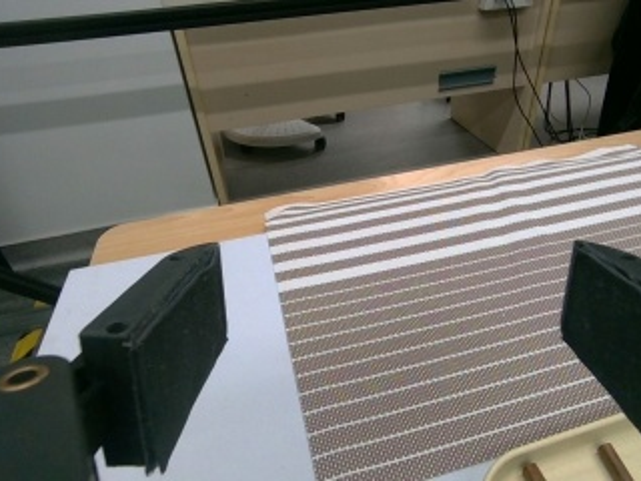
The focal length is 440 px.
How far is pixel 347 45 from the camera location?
50.68 inches

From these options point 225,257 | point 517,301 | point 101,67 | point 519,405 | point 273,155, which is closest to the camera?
point 519,405

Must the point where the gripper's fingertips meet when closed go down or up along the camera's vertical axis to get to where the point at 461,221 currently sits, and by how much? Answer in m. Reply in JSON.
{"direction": "up", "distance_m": 0.023}

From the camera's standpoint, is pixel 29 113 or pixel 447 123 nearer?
pixel 29 113

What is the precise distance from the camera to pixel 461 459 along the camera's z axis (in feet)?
0.685

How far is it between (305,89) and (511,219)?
1100 mm

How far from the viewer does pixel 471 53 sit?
1.376m

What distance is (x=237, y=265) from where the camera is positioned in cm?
35.0

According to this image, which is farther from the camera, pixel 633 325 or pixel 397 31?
pixel 397 31

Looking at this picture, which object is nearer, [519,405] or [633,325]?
[633,325]

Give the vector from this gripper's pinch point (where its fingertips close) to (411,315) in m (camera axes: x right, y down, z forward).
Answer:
(0.044, 0.044, 0.176)

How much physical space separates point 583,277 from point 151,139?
4.537ft

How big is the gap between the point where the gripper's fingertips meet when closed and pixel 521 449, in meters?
0.147

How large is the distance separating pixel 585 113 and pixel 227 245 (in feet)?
6.244

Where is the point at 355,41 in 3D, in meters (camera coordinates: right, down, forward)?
(0.107, -0.597, 1.287)

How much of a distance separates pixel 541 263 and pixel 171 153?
1.241 metres

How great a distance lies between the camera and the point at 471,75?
4.675ft

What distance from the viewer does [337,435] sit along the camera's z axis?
8.88 inches

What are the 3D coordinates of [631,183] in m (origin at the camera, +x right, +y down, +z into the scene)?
(0.300, -0.055, 0.397)

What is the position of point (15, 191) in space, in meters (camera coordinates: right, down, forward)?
(-0.897, -0.145, 1.322)

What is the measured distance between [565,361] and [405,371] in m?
0.095

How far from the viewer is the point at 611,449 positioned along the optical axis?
19.7 centimetres

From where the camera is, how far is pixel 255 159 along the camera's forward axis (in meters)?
1.924

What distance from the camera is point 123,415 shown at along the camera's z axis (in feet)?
0.220

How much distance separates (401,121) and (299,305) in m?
1.998

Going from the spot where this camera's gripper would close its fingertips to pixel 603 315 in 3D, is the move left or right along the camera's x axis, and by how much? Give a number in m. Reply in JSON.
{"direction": "right", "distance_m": 0.038}

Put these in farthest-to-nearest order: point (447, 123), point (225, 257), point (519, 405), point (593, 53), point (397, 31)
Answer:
point (447, 123), point (593, 53), point (397, 31), point (225, 257), point (519, 405)
